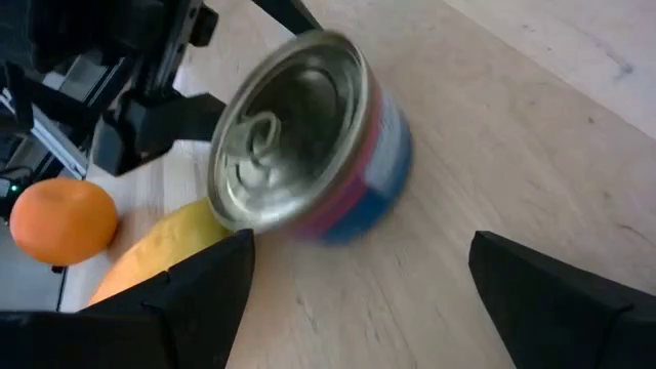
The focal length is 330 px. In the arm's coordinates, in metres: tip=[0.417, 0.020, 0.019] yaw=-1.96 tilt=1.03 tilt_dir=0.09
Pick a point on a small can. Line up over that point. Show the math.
Small can: pixel (311, 154)
Spot straight below the gripper: (391, 258)
Error right in the picture: about -0.010 m
Error up in the picture: about 0.032 m
Picture right, in the arm's axes = (cos(yaw), sin(yaw)) = (cos(-1.96), sin(-1.96)) = (-0.379, -0.925)
Picture up, in the arm's axes = (-sin(yaw), cos(yaw)) = (0.925, -0.379)
Move = error right * picture right + error up * picture up = -0.010 * (-0.379, -0.925) + 0.032 * (0.925, -0.379) = (0.033, -0.003) m
New position = tip + move = (0.417, 0.020) + (0.033, -0.003) = (0.450, 0.017) m
Distance to move = sqrt(0.033^2 + (-0.003)^2) = 0.033 m
Lined up to begin with (within 0.02 m)? 0.033 >= 0.02, so no
